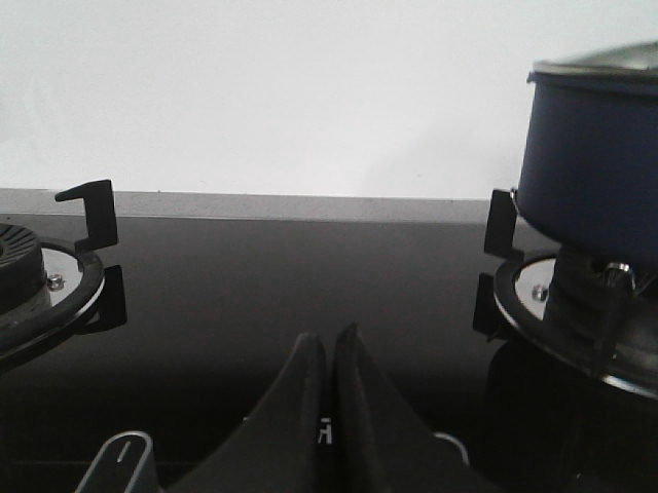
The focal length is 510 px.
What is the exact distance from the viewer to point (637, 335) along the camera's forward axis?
0.26m

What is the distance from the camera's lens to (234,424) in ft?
0.76

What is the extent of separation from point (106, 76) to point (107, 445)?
445mm

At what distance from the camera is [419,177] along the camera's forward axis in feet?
1.85

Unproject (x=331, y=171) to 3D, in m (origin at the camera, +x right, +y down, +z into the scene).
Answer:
(0.002, -0.061, 0.558)

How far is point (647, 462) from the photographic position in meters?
0.22

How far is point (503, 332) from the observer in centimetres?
30.9

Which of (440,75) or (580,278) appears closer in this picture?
(580,278)

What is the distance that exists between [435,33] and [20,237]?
40.9 centimetres

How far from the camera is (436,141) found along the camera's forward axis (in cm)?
55.1

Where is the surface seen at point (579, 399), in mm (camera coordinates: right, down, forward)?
(124, 86, 253)

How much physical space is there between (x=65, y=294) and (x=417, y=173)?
374 millimetres

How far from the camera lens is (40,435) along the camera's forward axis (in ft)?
0.72

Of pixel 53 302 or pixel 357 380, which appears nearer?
pixel 357 380

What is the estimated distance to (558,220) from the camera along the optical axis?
0.903 feet

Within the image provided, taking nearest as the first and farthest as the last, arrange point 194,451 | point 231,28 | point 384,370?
1. point 194,451
2. point 384,370
3. point 231,28

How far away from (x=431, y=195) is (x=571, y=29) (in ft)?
0.71

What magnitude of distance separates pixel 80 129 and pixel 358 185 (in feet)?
0.98

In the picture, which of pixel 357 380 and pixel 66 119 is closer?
pixel 357 380

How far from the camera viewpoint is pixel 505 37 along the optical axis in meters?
0.52

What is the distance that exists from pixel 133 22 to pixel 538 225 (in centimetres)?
42.3

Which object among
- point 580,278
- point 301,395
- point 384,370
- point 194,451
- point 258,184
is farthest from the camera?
point 258,184

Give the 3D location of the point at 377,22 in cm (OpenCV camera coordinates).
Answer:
(4.8, -20.3, 50.8)
